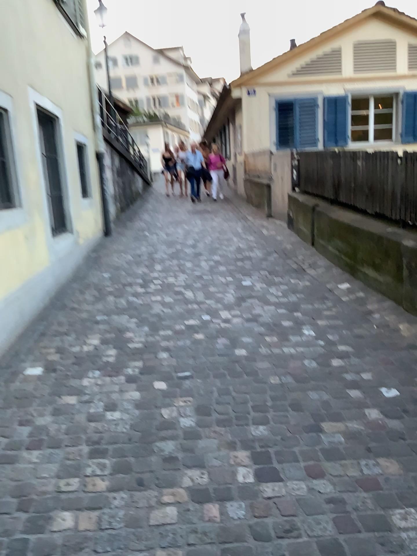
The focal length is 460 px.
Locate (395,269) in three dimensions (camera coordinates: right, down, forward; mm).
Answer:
(1628, -22, 3996)

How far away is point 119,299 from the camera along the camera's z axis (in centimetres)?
448

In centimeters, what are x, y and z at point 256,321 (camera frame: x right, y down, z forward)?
(41, 41, 384)

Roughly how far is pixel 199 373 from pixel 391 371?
1206mm

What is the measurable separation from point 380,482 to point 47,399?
1.80 meters

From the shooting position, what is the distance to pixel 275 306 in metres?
4.22

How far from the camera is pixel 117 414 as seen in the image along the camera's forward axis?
8.11ft

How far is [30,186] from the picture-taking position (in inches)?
156

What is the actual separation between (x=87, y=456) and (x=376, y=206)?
11.5ft

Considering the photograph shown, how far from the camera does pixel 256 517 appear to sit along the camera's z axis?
1.75 m

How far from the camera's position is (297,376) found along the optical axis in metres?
2.88

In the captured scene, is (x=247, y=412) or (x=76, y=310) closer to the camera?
(x=247, y=412)

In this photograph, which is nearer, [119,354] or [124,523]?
[124,523]

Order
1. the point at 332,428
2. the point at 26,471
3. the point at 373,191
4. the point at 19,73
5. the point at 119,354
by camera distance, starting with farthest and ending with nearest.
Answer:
the point at 373,191 > the point at 19,73 > the point at 119,354 > the point at 332,428 > the point at 26,471

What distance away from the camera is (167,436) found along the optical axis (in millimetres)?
2275

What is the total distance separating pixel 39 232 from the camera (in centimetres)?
407

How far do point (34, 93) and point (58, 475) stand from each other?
358cm

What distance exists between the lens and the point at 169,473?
6.59 feet

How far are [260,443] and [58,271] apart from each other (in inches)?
120

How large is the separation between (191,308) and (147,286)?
89 centimetres

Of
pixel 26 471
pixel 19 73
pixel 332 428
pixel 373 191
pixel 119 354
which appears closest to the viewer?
pixel 26 471

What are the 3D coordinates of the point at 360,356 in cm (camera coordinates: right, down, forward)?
(104, 57, 314)
